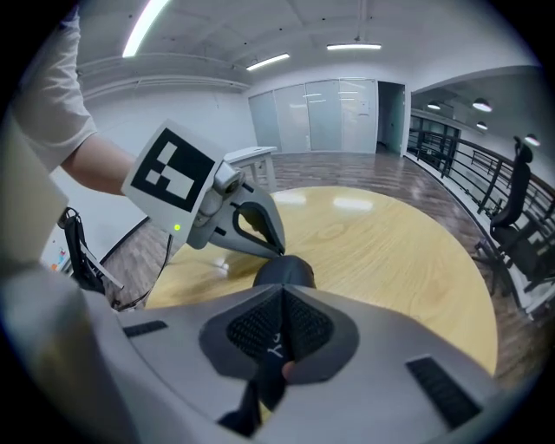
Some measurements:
Question: Which object has the greater depth, the spot at (342,233) or the spot at (336,187)?
Answer: The spot at (336,187) is farther.

Question: how far away is the spot at (336,187) from the spot at (300,146)
(Unit: inches)
Answer: 186.4in or so.

Question: how far past the spot at (355,266) is the spot at (382,235), depth-wise
(Unit: inches)
Answer: It's 1.2in deeper.

Question: How far is the spot at (231,206) from the spot at (382,235) (inches)?
Answer: It comes to 9.7in.

Question: From this vantage point, how far off is the spot at (241,271) (inches)?
Answer: That's 7.7in.

Question: What distance is there between the spot at (342,233) and the spot at (355,266) (inches)?
Answer: Close to 2.7in.

Question: camera to the spot at (300,146) distance pls
(Unit: inches)
Answer: That's 170.0in.

Question: Could you estimate how far the spot at (231,206) is from the camera (inches)?
Answer: It's roughly 5.8in from the lens.

